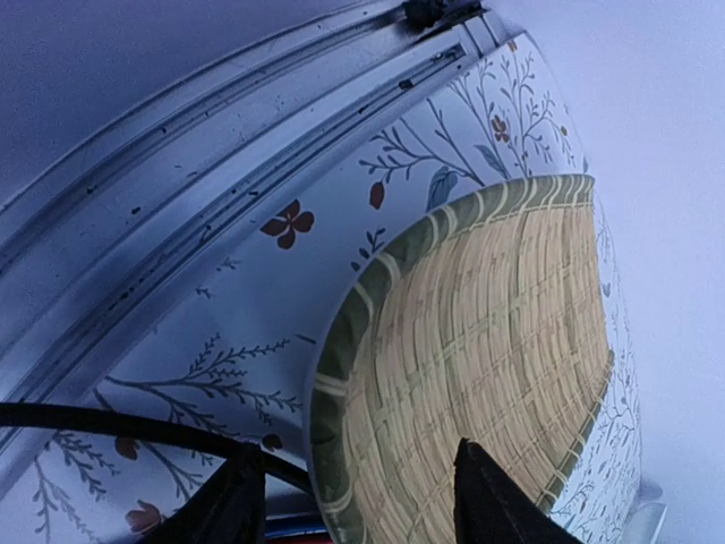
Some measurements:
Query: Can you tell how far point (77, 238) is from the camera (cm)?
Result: That's 11.3 cm.
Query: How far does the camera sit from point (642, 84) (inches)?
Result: Its depth is about 7.8 in.
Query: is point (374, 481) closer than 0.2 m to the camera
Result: yes
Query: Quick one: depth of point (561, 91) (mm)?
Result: Looks like 245 mm.
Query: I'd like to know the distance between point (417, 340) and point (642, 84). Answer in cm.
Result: Roughly 24.4 cm in a straight line.
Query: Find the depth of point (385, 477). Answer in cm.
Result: Somewhere near 11.7 cm.
